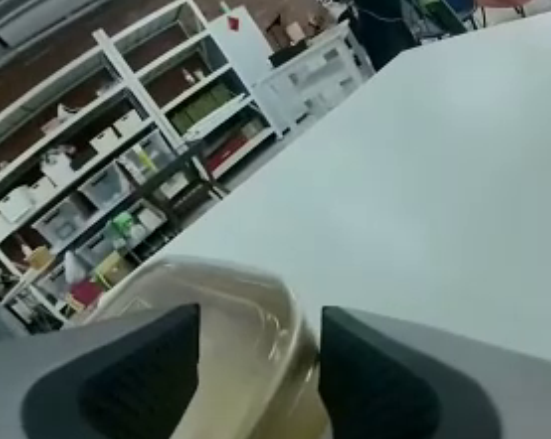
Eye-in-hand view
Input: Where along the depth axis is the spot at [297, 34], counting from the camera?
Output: 3.60 m.
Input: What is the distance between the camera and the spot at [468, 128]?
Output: 0.21 m.
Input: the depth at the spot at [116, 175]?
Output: 2.54 m.
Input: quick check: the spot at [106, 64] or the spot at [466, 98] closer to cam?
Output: The spot at [466, 98].
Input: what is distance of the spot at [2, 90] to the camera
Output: 2.32 m.
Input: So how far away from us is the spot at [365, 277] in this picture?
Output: 0.18 m.
